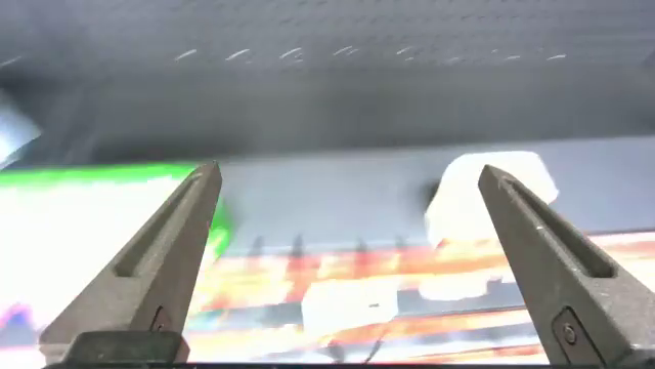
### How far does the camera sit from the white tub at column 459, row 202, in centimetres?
32.2

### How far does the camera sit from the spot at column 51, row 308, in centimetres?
33.7

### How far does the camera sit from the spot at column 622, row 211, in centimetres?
38.9

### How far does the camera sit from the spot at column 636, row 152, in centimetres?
44.3

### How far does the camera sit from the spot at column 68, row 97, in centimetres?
47.6

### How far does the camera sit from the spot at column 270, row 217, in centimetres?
37.8

